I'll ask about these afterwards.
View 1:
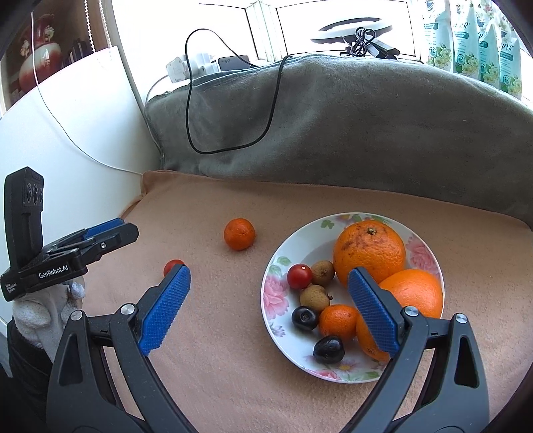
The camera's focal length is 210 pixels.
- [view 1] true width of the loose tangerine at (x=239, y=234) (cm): 4.1
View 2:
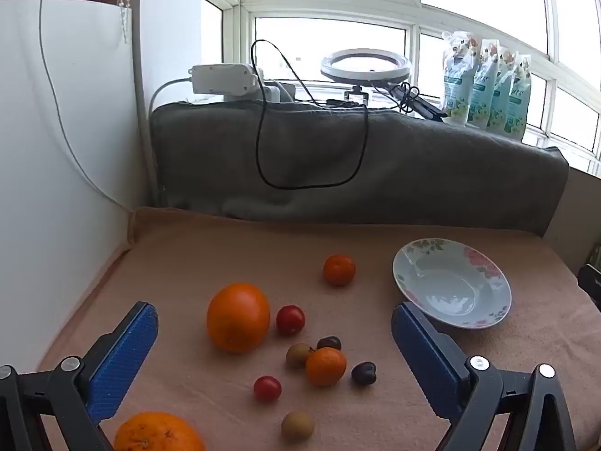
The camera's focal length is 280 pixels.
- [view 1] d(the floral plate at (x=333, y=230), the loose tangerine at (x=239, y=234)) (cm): 11.2
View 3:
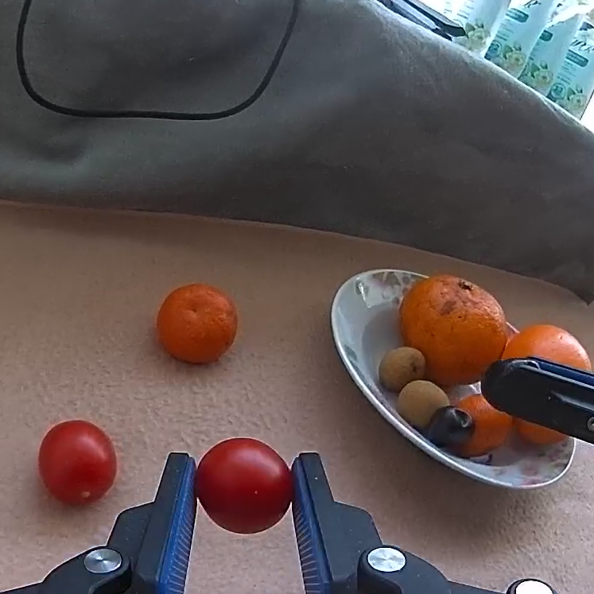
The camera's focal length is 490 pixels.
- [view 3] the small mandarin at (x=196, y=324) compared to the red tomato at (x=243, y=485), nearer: red tomato
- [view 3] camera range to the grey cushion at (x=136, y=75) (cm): 25.7
